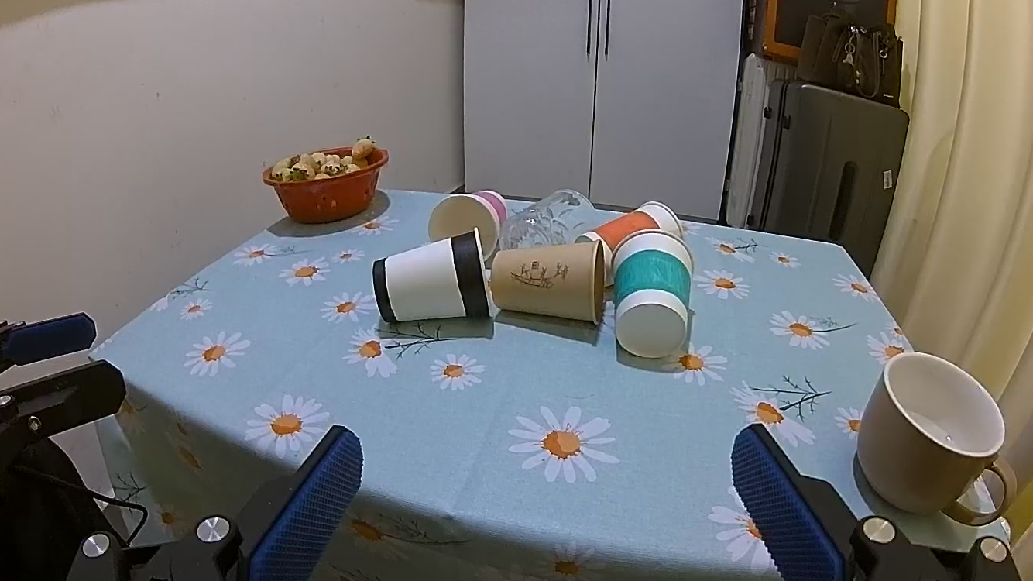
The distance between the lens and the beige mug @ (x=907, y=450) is 19.8 centimeters.
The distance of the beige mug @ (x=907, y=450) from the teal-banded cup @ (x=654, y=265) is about 23.0 centimeters.
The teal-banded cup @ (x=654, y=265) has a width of 5.8 centimeters.
